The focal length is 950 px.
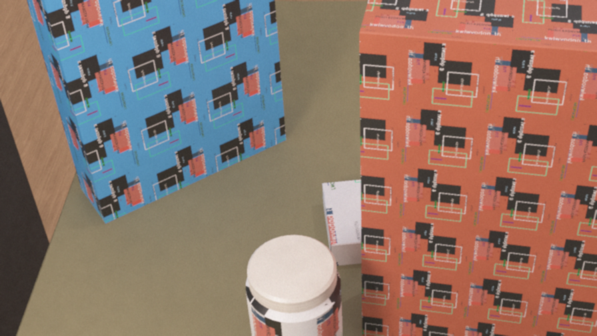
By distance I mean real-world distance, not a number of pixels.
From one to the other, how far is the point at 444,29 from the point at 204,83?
33.4 centimetres

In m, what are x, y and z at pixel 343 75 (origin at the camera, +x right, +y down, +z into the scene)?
(0.049, -0.100, 1.035)

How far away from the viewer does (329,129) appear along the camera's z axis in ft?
3.185

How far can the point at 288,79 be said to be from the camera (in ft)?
3.394

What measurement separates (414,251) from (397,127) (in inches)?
4.65

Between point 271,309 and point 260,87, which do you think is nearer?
point 271,309

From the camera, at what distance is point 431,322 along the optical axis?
747mm

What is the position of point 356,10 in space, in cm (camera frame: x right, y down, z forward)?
(6.8, -18.6, 112.4)

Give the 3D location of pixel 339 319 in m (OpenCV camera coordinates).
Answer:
(0.030, 0.110, 0.695)

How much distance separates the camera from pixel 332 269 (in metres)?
0.667

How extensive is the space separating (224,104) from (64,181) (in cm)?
125.0

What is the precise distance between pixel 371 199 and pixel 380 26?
5.57 inches

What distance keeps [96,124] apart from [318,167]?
226 millimetres

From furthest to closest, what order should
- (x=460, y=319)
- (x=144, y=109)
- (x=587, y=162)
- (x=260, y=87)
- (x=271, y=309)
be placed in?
(x=260, y=87)
(x=144, y=109)
(x=460, y=319)
(x=271, y=309)
(x=587, y=162)

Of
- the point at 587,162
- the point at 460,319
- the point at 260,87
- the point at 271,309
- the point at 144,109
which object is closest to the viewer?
the point at 587,162

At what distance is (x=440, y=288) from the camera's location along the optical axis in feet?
2.353

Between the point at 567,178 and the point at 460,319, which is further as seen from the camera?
the point at 460,319

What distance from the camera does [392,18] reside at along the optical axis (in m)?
0.582

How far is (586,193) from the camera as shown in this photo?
2.044 ft

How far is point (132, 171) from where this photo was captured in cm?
87.0

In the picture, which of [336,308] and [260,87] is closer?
[336,308]

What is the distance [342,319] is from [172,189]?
8.77 inches

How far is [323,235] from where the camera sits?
2.838ft
